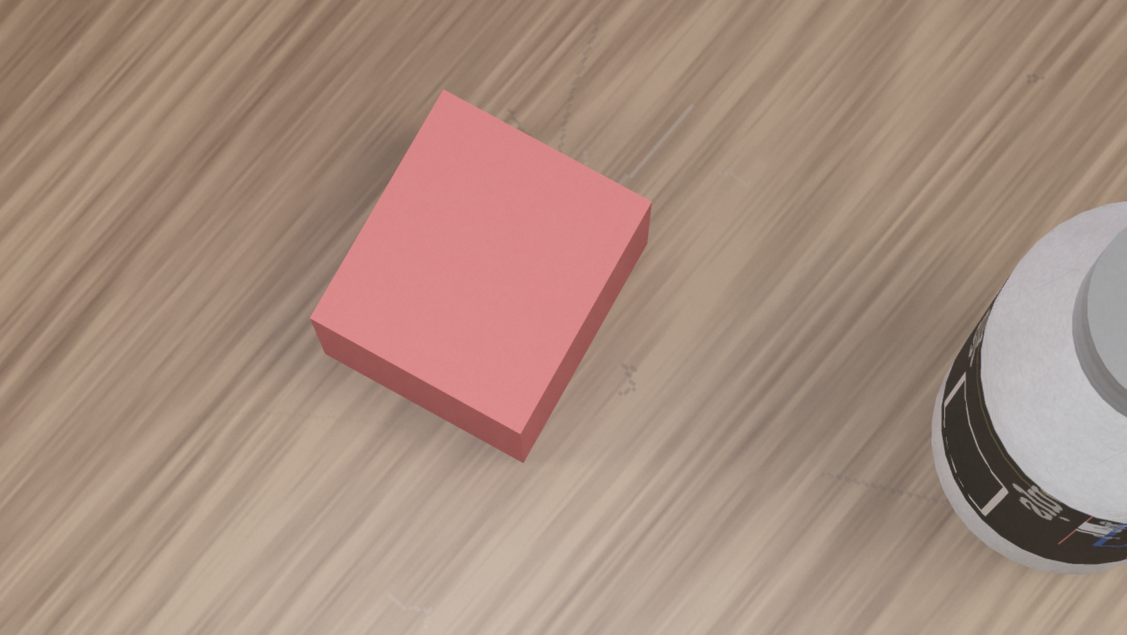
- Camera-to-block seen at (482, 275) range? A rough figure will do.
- 501 millimeters
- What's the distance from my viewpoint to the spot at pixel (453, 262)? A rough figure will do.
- 501 millimeters
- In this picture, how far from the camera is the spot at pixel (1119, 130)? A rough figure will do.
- 538 millimeters
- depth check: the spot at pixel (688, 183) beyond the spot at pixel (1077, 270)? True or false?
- True
